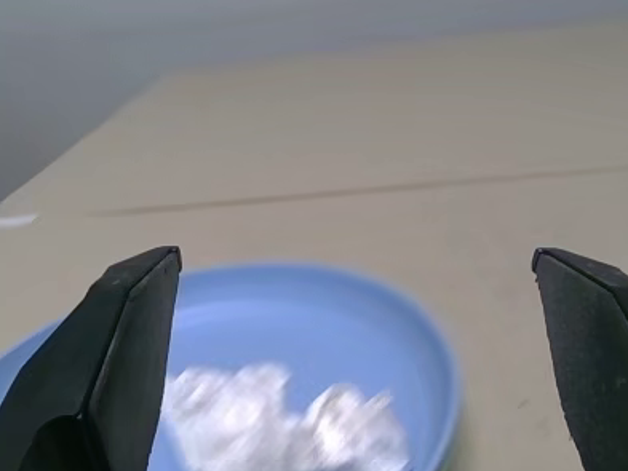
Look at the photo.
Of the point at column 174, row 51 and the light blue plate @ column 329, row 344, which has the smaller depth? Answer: The light blue plate @ column 329, row 344.
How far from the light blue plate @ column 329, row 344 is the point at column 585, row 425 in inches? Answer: About 7.1 inches.
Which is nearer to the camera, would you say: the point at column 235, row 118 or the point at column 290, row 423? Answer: The point at column 290, row 423.
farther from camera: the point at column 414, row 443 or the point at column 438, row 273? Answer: The point at column 438, row 273.
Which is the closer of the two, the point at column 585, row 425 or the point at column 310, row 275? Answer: The point at column 585, row 425.
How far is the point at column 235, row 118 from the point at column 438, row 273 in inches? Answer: About 17.5 inches.
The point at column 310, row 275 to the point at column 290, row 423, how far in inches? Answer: About 4.7 inches.
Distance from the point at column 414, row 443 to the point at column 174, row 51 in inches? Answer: About 50.2 inches.
